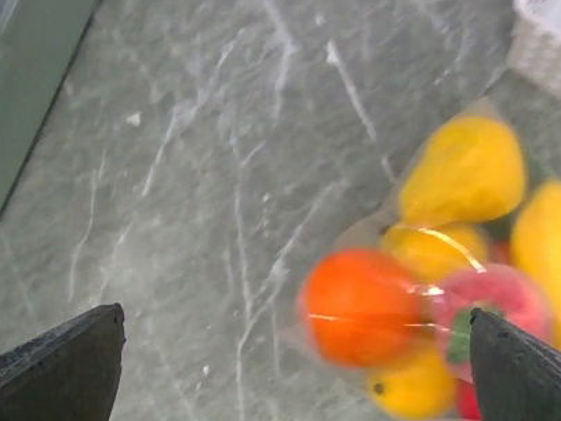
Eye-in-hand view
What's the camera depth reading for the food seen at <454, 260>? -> Somewhere near 0.371 m.
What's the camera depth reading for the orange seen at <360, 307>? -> Somewhere near 0.336 m.
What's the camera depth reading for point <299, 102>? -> Somewhere near 0.510 m.
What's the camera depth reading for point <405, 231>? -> Somewhere near 0.384 m.
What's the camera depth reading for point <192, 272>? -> Somewhere near 0.482 m.
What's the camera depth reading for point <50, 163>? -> Somewhere near 0.526 m.
